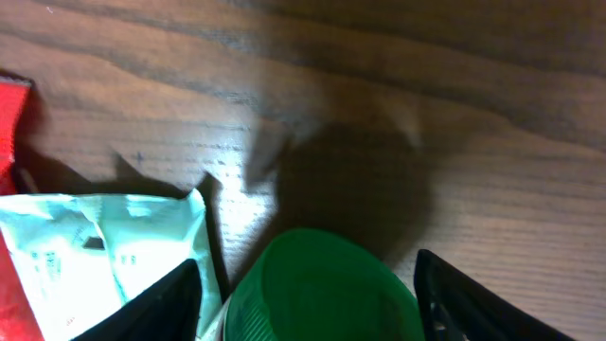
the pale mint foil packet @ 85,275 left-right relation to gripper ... left
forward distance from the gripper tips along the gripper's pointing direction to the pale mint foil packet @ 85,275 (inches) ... 0.5
